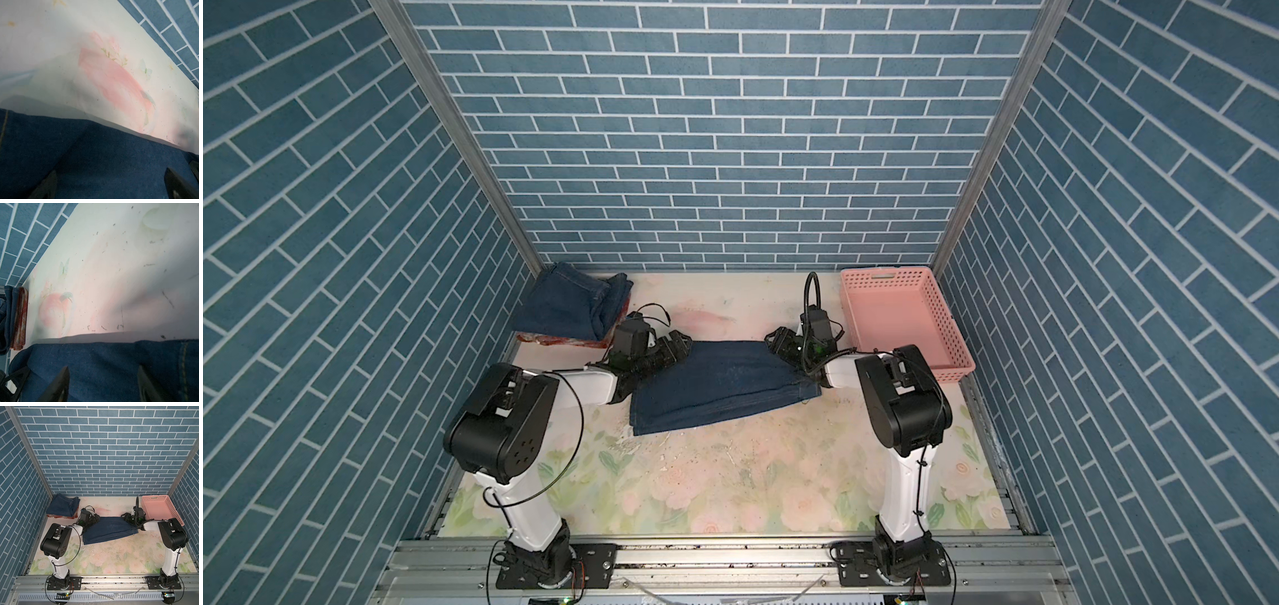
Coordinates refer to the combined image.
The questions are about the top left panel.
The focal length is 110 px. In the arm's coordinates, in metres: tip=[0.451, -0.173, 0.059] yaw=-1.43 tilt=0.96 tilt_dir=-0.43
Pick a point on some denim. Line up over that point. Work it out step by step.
Denim: pixel (92, 155)
Where the gripper would land: (88, 166)
Gap right in the picture ≈ 0.006 m
Gap up in the picture ≈ 0.010 m
Picture right, in the arm's axes = (cos(yaw), sin(yaw)) = (cos(-1.43), sin(-1.43)) = (0.140, -0.990)
Picture up, in the arm's axes = (-sin(yaw), cos(yaw)) = (0.990, 0.140)
Move = gap right * picture right + gap up * picture up = 0.006 * (0.140, -0.990) + 0.010 * (0.990, 0.140) = (0.011, -0.005) m
New position = tip + move = (0.451, -0.173) + (0.011, -0.005) = (0.462, -0.178) m
Length of the move = sqrt(0.011^2 + (-0.005)^2) = 0.012 m
Lined up to begin with (within 0.02 m)? 0.012 < 0.02, so yes
